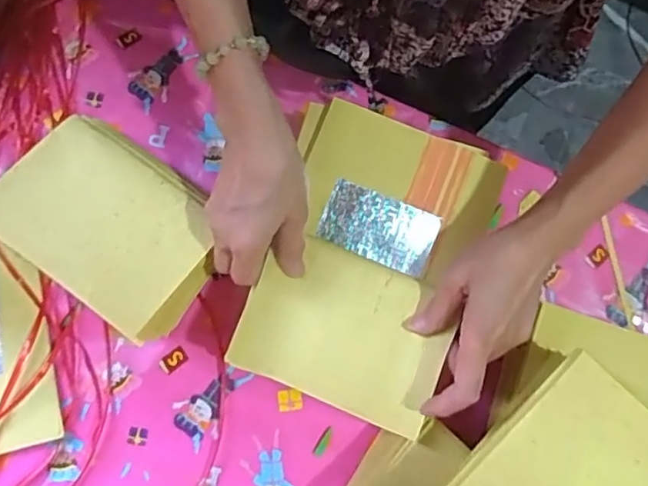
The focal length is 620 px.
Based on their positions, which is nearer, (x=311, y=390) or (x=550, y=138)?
(x=311, y=390)

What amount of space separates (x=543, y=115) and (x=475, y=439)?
3.478 ft

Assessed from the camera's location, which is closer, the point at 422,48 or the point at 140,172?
the point at 422,48

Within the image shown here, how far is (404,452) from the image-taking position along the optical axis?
19.56 inches

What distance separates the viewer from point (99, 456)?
556 millimetres

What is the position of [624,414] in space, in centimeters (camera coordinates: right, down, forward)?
(20.0, 11.3, 41.5)

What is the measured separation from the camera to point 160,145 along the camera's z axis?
1.924 ft

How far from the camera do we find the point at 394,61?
485 mm

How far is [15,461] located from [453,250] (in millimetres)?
413

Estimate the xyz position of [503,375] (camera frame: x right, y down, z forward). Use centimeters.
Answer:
(14.6, 10.6, 50.6)

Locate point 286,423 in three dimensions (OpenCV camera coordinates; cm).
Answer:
(-3.2, 15.6, 55.7)

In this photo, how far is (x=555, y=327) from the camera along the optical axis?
510 millimetres

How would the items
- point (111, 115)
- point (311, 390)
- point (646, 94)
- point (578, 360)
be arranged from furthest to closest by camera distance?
1. point (111, 115)
2. point (311, 390)
3. point (578, 360)
4. point (646, 94)

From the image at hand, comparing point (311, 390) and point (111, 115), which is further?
point (111, 115)

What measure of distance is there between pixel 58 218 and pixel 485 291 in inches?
12.94

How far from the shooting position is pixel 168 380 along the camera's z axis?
22.03 inches

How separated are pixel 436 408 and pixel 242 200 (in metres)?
0.20

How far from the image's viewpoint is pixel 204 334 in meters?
0.57

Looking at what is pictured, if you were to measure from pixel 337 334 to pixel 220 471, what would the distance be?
17.1 cm

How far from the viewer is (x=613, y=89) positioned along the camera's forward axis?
135.5cm

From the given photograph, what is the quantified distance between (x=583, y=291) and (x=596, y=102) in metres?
0.94

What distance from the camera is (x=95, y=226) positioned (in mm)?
488

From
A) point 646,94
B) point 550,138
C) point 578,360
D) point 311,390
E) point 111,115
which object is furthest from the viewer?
point 550,138
